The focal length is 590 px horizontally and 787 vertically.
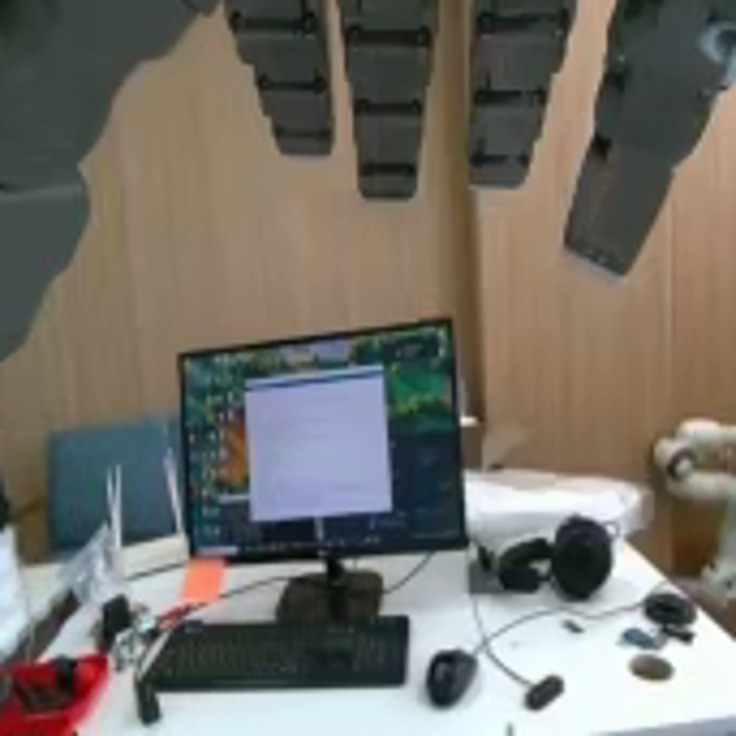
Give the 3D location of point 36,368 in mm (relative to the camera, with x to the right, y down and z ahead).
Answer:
(-1611, 0, 2818)

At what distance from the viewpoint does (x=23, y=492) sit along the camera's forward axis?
2852 millimetres

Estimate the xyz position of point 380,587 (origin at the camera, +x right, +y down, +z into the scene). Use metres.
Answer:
(0.025, 0.329, 1.162)

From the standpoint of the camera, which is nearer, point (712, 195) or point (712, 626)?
point (712, 626)

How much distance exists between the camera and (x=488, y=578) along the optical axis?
1.179 m

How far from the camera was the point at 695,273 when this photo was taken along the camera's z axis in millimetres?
2734

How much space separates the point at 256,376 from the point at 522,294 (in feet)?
5.627

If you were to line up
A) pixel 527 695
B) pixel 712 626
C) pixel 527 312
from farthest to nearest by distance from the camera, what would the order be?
pixel 527 312
pixel 712 626
pixel 527 695

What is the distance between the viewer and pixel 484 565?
1191mm

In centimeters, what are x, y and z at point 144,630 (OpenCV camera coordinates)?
(-43.5, 38.5, 112.1)

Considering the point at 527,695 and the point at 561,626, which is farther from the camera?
the point at 561,626

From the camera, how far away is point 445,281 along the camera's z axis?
111.64 inches

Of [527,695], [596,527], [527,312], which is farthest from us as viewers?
[527,312]

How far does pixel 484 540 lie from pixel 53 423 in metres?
2.431

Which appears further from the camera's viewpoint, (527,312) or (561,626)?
(527,312)

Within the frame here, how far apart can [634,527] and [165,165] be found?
2366mm

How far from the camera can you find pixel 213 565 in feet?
3.784

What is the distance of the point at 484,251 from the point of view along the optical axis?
2582 millimetres

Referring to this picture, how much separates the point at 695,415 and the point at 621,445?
1.336ft

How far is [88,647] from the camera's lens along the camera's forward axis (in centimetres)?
110.0

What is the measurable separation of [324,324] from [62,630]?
5.935 feet

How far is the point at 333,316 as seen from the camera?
9.311ft

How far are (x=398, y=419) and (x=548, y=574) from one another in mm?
385
